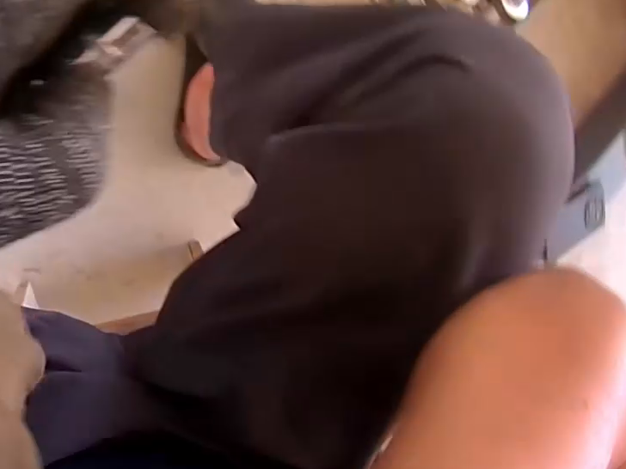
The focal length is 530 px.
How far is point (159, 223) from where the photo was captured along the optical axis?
684mm

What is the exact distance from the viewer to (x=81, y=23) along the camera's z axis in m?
0.13

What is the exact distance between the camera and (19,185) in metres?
0.10

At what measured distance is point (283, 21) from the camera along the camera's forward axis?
1.334 ft

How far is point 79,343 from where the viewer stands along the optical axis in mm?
357

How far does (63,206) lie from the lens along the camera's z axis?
0.11 metres

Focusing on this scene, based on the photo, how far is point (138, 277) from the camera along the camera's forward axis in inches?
27.18

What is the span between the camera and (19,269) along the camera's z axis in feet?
2.02
